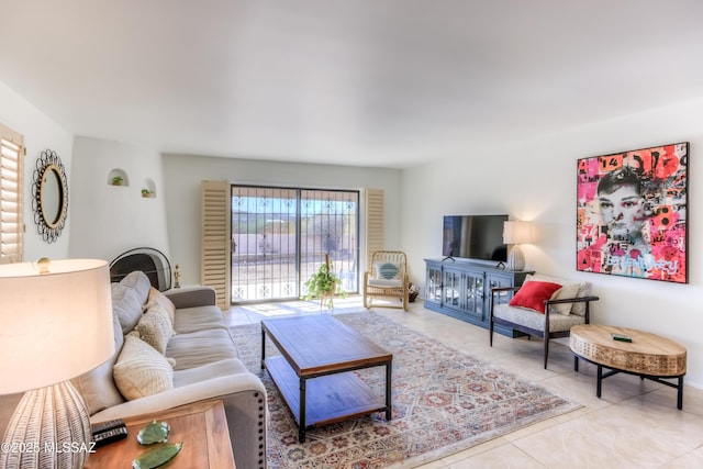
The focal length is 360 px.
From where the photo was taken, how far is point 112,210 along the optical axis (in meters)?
4.29

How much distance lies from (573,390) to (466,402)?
96 cm

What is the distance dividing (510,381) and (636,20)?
2627 mm

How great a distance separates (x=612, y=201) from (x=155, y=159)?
18.0 feet

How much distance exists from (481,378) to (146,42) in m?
3.43

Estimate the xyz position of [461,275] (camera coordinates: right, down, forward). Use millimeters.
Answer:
(1513, 557, 4953)

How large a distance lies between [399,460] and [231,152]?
440 centimetres

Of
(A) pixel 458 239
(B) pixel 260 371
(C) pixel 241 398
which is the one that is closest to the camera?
(C) pixel 241 398

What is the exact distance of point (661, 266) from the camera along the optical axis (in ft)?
10.3

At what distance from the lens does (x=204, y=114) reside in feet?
11.1

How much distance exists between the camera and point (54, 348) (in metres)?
0.93

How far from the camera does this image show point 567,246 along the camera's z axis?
13.0 feet

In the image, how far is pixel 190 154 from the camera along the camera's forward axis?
5.30 metres

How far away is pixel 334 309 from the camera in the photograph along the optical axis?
222 inches

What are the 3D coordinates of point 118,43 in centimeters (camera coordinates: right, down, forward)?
(-132, -108, 204)

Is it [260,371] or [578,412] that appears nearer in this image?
[578,412]

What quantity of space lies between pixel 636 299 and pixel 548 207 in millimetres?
1271

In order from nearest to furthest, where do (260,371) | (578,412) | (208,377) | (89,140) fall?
(208,377) → (578,412) → (260,371) → (89,140)

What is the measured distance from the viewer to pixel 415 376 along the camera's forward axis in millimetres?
3174

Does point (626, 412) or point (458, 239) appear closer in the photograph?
point (626, 412)

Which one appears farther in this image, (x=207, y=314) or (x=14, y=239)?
(x=207, y=314)

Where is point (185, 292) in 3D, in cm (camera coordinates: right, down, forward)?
(-175, 61, 381)

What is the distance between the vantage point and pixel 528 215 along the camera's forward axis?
4.38 m
